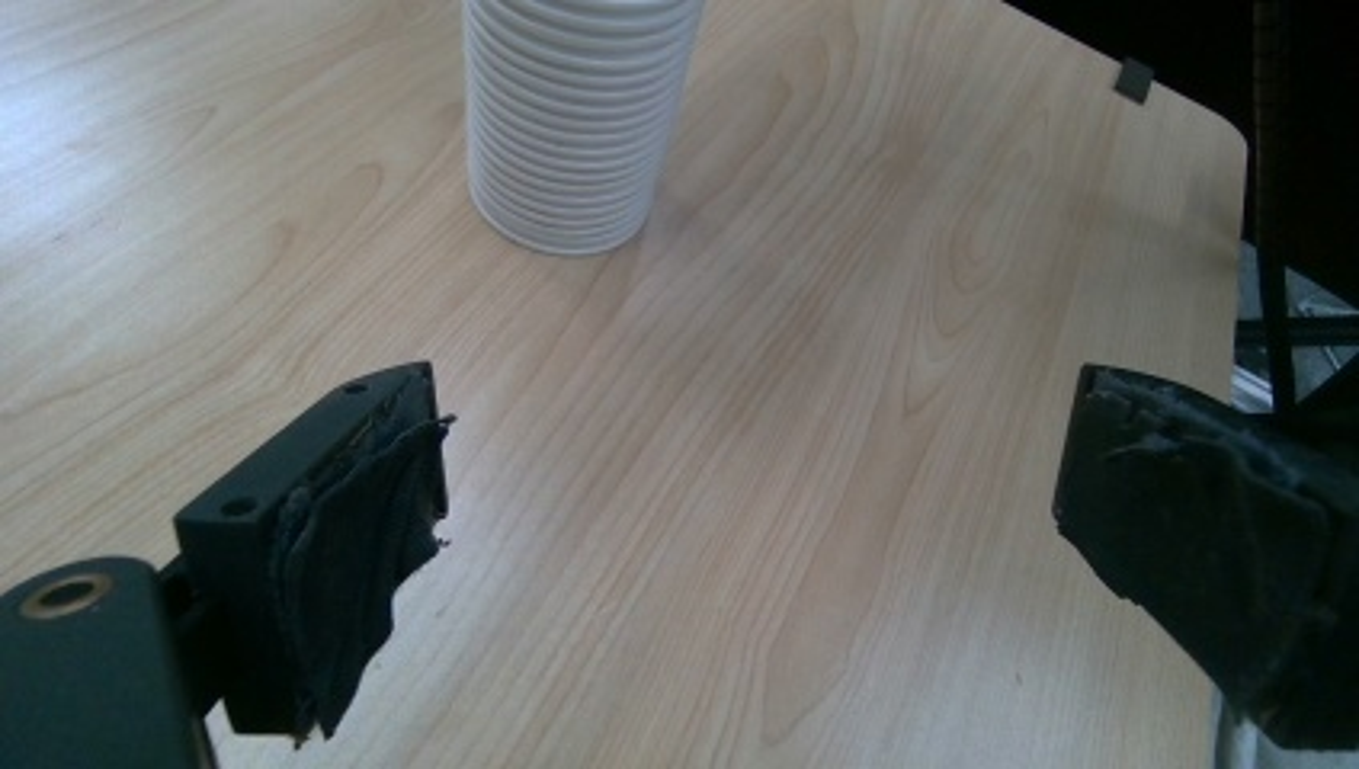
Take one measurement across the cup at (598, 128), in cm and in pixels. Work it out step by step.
Physical size ≈ 6.8 cm
Opposite edges: (469, 128), (671, 128)
Size in pixels = 671 - 469 = 202 px
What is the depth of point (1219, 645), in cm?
6.1
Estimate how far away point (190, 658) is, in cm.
6.0
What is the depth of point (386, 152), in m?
0.27
